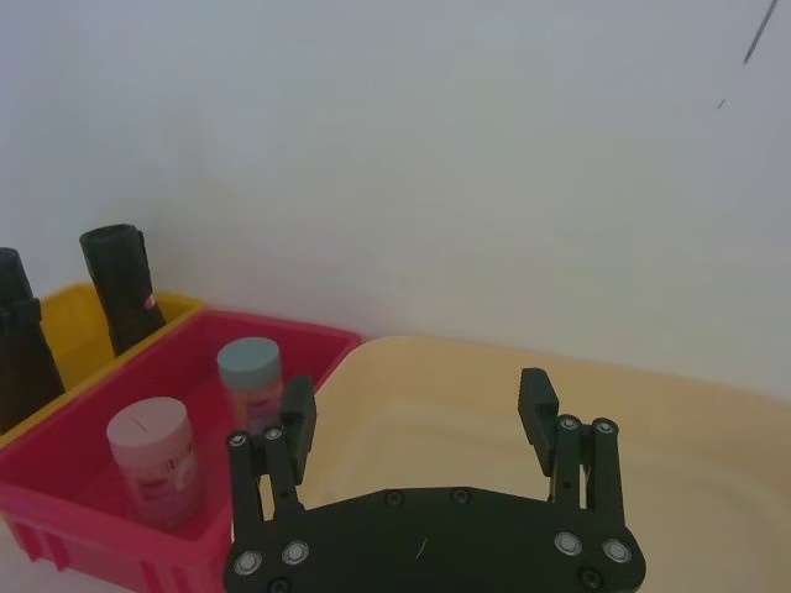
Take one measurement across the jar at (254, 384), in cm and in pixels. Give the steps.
Real span ~ 4.3 cm
Edge pixels: (226, 390), (281, 379)
Span in the image = sqrt((281 - 226)**2 + (390 - 379)**2) = 56 px
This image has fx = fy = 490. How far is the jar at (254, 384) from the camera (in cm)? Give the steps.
Depth = focal length * real span / span in the image = 490 * 4.3 / 56 = 37.6 cm
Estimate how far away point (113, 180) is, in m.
0.491
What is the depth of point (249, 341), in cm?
40.7
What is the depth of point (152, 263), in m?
0.521
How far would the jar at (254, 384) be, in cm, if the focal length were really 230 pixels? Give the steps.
Depth = focal length * real span / span in the image = 230 * 4.3 / 56 = 17.7 cm
